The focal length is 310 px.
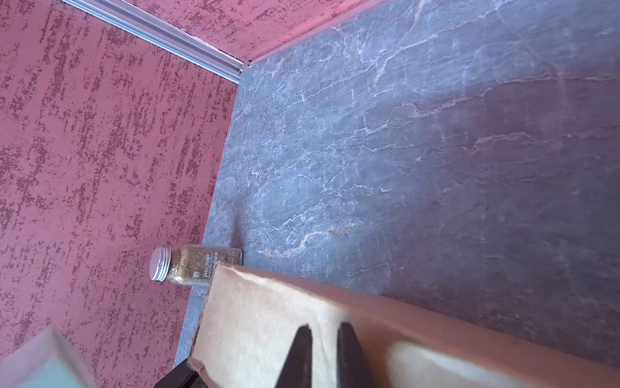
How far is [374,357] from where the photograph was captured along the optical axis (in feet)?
0.276

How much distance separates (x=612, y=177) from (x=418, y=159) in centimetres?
12.8

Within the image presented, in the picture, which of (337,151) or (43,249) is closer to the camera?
(337,151)

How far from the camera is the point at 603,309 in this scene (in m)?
0.166

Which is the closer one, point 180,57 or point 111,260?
point 111,260

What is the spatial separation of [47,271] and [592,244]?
27.04 inches

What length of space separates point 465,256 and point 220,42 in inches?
22.73

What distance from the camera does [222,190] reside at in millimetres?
582

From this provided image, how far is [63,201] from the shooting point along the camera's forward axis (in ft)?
1.717

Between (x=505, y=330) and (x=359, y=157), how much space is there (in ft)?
0.620

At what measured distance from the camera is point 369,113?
1.071 feet

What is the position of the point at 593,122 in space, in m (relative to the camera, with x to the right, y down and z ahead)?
(0.175, -0.041, 0.179)

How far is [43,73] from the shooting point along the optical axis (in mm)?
491

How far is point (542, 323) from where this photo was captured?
0.186m

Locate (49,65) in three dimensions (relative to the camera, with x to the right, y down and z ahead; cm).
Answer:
(-42.1, -19.7, 49.5)

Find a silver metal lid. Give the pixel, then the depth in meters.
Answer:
[160,264], 0.406 meters

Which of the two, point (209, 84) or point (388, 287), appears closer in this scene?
point (388, 287)

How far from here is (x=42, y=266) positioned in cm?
51.6
